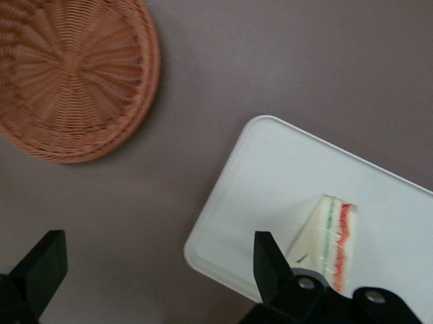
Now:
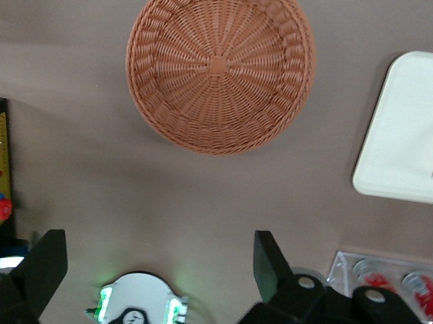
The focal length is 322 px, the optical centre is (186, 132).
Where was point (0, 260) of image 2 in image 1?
out of view
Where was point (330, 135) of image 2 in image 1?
[172, 183]
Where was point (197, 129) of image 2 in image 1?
[32, 124]
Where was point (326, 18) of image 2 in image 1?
[192, 53]
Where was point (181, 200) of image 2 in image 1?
[1, 206]
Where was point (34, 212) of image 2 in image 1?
out of view
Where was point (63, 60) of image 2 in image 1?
out of view
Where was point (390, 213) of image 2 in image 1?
[222, 306]
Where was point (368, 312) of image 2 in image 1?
on the gripper
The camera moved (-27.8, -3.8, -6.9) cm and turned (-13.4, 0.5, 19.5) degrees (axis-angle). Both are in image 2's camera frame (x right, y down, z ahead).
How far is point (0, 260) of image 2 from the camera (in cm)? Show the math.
Same point in image 1: out of view, so can't triangulate
Depth by eye ~ 64.0 cm
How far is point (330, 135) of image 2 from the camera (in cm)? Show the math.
Same point in image 1: (172, 183)
Lens distortion: small
Corrected for the turn = (172, 183) rotated by (13.4, -0.5, -19.5) degrees = (174, 111)
Parallax in x = 174 - 330 = -156 px
Pixels from centre = 174 - 186 = -12 px
Depth = (focal length * move right - pixels from centre * move ahead) / parallax = (322 * (-27.8) - (-12) * (-6.9)) / (-156) = (-8951.6 - 82.8) / (-156) = -9034.4 / (-156) = 57.9 cm
